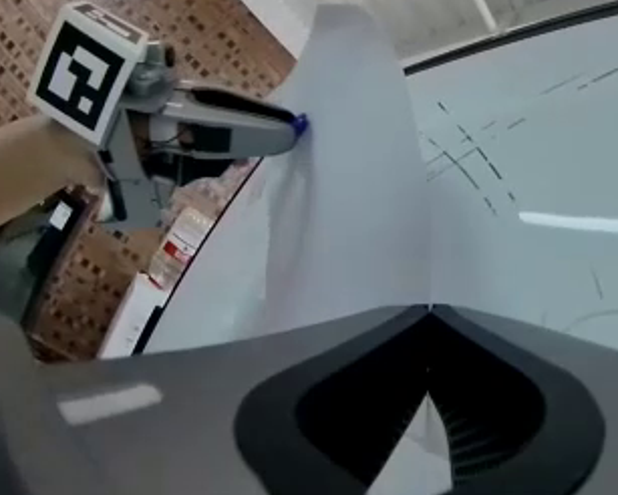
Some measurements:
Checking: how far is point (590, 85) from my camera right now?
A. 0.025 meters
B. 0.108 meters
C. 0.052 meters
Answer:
B
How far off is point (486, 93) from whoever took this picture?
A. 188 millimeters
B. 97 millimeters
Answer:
A
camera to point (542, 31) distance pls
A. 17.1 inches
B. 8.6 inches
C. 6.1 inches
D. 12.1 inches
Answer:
C
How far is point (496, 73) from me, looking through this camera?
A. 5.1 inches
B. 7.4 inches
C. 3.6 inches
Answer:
B
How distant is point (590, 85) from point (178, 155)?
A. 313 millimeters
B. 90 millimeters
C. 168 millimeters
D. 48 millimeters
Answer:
A
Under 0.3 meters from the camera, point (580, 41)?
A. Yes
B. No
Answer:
A
